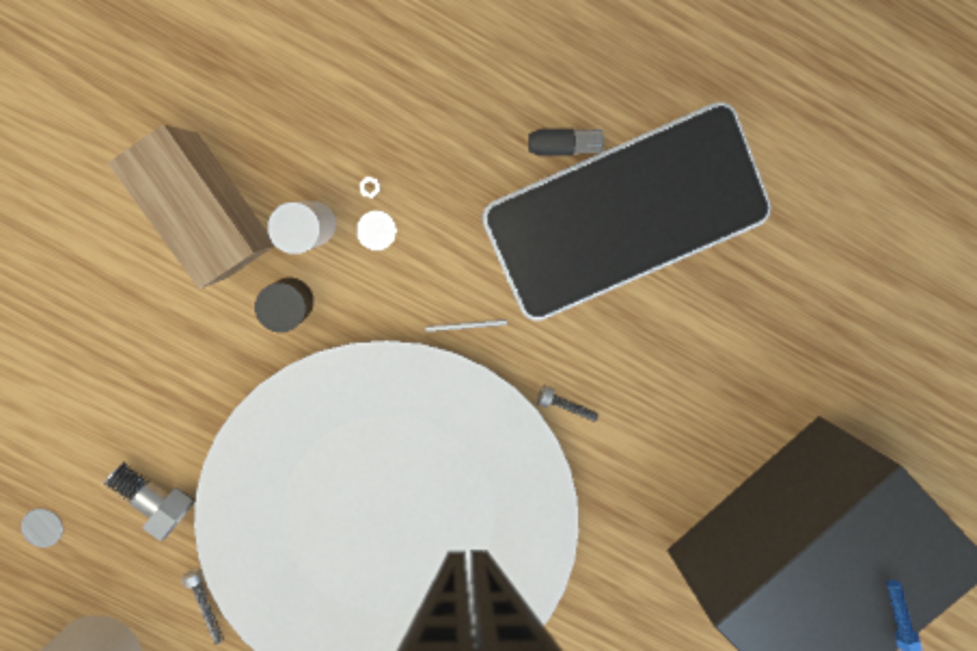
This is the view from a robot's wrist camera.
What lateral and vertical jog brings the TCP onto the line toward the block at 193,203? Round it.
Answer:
Correction is 12 centimetres left and 6 centimetres up.
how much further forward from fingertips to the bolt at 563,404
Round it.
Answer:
Approx. 24 centimetres.
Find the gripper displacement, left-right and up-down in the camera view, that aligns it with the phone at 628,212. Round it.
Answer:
10 centimetres right and 6 centimetres up.
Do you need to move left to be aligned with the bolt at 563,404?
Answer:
no
